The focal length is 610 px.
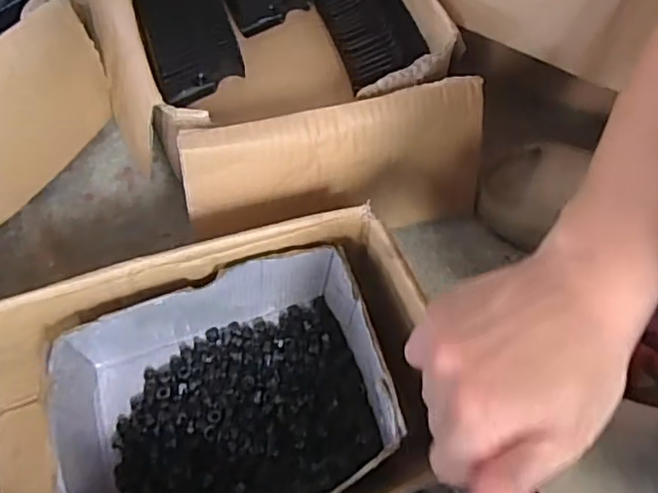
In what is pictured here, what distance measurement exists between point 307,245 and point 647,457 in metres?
0.269

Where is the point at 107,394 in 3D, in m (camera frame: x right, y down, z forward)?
(-0.170, 0.109, 0.493)

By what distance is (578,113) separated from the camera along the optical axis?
26.21 inches

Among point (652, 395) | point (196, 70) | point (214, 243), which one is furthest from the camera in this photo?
point (196, 70)

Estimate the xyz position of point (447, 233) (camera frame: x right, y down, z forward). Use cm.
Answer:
(11.2, -1.6, 58.7)

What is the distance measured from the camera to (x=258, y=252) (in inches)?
17.49

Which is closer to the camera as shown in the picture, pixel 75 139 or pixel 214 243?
pixel 214 243

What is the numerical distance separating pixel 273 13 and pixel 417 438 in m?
0.443

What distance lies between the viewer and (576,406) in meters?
0.293

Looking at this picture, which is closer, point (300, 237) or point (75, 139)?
point (300, 237)

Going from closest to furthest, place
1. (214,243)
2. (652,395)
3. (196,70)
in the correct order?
(214,243)
(652,395)
(196,70)

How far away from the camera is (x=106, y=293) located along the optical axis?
42.7cm

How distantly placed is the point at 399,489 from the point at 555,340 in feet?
0.514

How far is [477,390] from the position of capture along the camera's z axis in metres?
0.290

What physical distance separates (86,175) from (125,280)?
0.719ft

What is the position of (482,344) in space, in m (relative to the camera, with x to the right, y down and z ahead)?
(0.072, 0.043, 0.298)

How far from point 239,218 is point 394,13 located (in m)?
0.282

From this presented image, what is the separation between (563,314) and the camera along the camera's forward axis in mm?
296

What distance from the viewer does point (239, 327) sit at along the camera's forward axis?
51.9 centimetres

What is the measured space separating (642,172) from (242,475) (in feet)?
1.067

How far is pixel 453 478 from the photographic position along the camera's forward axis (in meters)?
0.311

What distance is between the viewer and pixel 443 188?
0.558m
